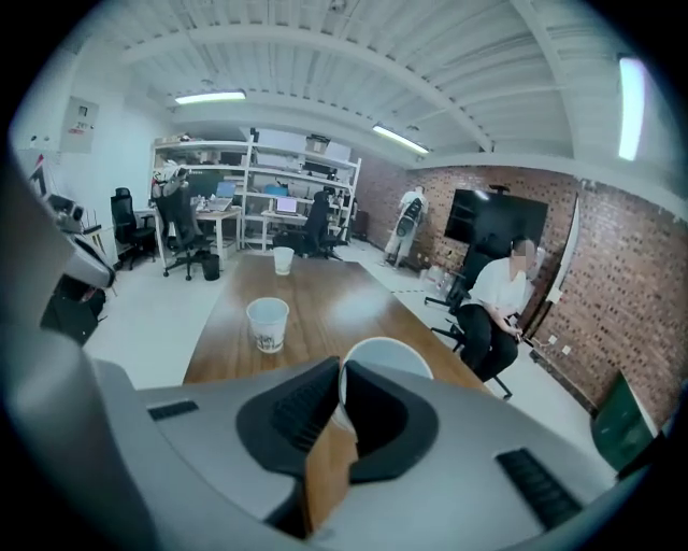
Estimate the camera's range to the spot at (363, 184). Measure in m. Round it. -> 5.8
Quick one: how much further out is the spot at (325, 156) than the spot at (218, 260) (m)? Round it. -> 0.8
How much distance separates the camera from the spot at (456, 243) (m)? Round it. -> 2.6
Estimate how far from the lens the spot at (404, 235) is. Measure in m. Round it. -> 2.9
